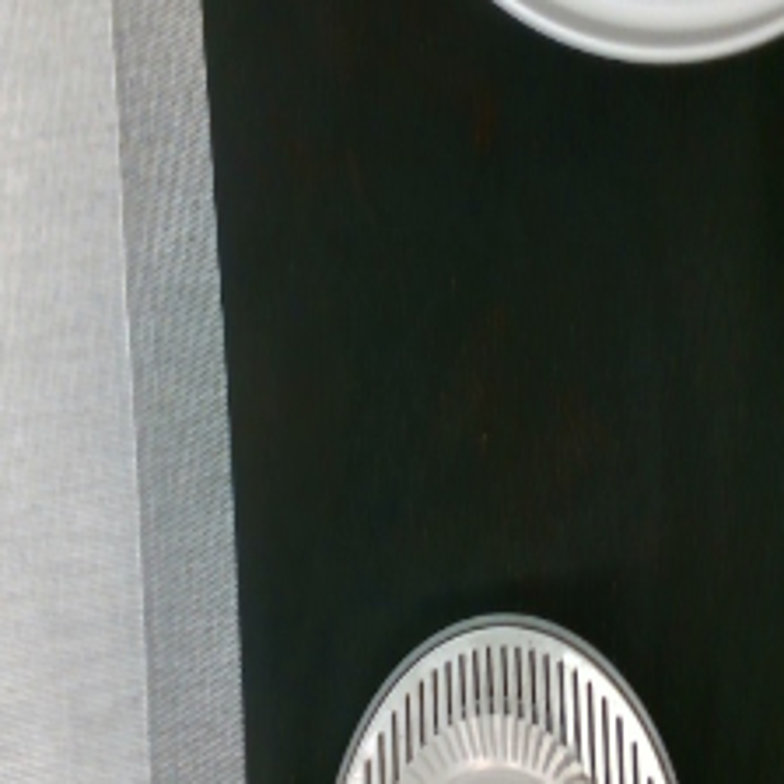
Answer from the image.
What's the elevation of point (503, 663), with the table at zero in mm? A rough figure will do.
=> about 20mm
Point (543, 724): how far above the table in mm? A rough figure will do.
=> about 24mm
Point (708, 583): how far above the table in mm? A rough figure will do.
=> about 0mm
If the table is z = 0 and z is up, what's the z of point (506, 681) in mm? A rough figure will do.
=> about 23mm
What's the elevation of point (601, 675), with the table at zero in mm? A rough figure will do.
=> about 24mm
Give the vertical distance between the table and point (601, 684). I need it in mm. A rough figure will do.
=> about 24mm
